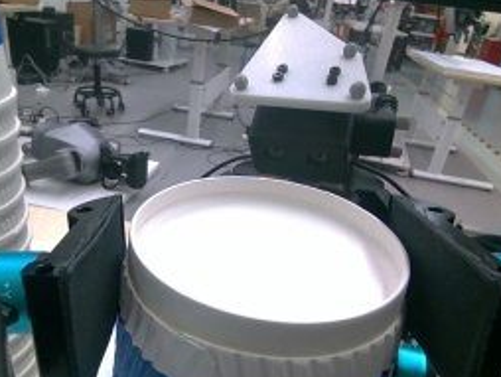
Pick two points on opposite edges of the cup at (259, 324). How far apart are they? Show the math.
Actual span: about 5.4 cm
Edge pixels: (122, 310), (398, 339)
Span in the image = sqrt((398 - 122)^2 + (339 - 310)^2) = 278 px
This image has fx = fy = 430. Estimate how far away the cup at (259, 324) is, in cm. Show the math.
Depth = focal length * actual span / span in the image = 430 * 5.4 / 278 = 8.4 cm
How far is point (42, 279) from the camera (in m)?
0.070
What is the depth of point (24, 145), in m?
2.229
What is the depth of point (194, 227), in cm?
9.8
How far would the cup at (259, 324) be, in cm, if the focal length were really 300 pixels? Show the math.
Depth = focal length * actual span / span in the image = 300 * 5.4 / 278 = 5.8 cm
